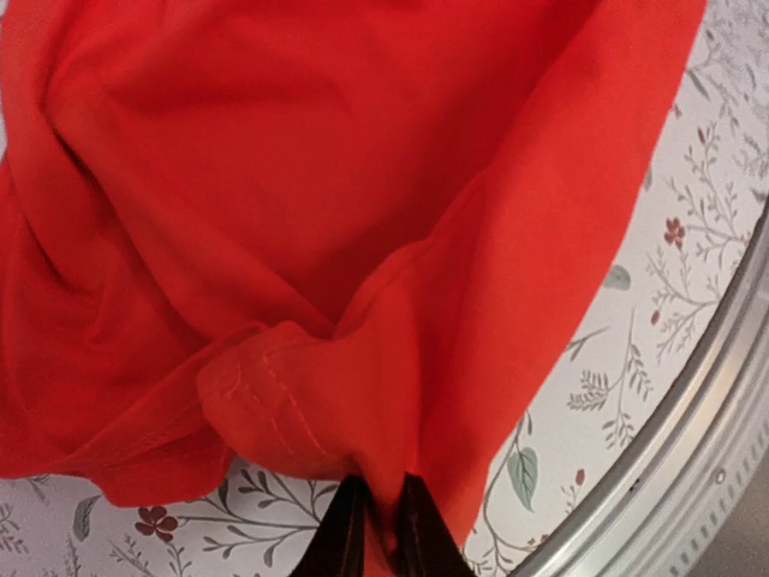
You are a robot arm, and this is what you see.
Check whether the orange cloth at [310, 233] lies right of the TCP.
no
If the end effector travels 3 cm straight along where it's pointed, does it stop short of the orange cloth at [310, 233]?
yes
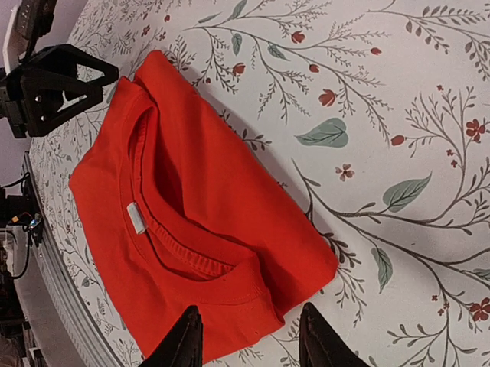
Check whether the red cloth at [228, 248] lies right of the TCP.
no
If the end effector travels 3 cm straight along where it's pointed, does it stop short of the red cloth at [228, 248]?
yes
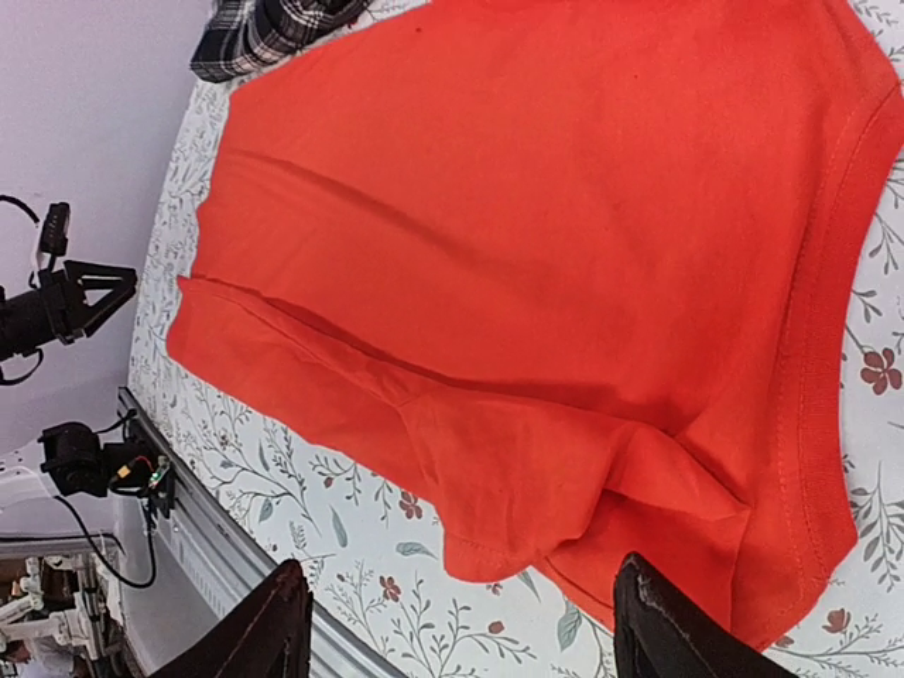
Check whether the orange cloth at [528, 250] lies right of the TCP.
yes
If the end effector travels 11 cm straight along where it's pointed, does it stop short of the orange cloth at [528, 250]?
yes
